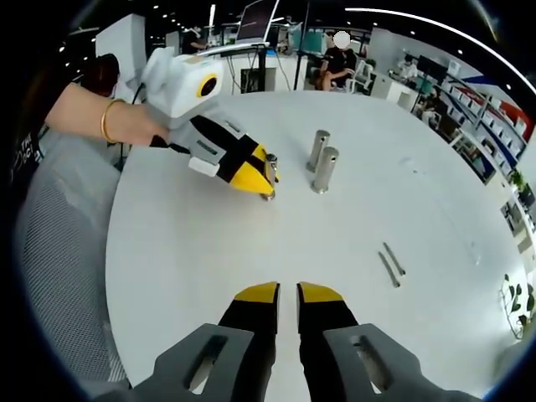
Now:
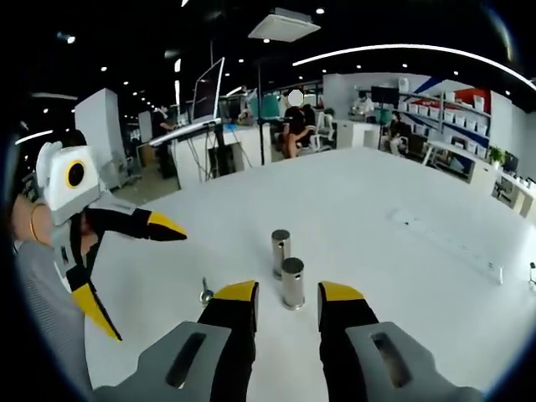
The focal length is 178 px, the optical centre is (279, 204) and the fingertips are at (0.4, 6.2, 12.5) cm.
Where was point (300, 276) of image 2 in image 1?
[335, 159]
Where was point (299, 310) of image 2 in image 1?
[323, 194]
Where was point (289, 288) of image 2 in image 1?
[320, 171]
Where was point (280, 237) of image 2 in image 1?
[323, 134]
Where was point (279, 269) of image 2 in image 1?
[314, 163]
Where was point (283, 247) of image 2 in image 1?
[323, 142]
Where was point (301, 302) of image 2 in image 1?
[324, 188]
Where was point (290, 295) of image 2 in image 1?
[319, 178]
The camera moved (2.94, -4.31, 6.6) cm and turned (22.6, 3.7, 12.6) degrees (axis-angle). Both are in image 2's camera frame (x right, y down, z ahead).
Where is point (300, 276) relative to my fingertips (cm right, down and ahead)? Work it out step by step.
In image 1: (335, 159)
Lens distortion: too large to triangulate
Estimated depth ≈ 14.2 cm
Right of the camera ≈ 1.8 cm
Down from the camera ≈ 6.1 cm
From the fingertips = (right, down, depth) - fingertips = (1.8, 6.1, 14.2) - (0.4, 6.2, 12.5) = (1.4, -0.1, 1.7) cm
Between the fingers? no
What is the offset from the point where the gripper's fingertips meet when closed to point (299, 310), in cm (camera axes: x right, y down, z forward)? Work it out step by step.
In image 1: (323, 194)
Lens distortion: too large to triangulate
Estimated depth ≈ 16.4 cm
Right of the camera ≈ 2.1 cm
Down from the camera ≈ 11.1 cm
From the fingertips = (right, down, depth) - fingertips = (2.1, 11.1, 16.4) - (0.4, 6.2, 12.5) = (1.7, 4.9, 3.9) cm
Between the fingers? no
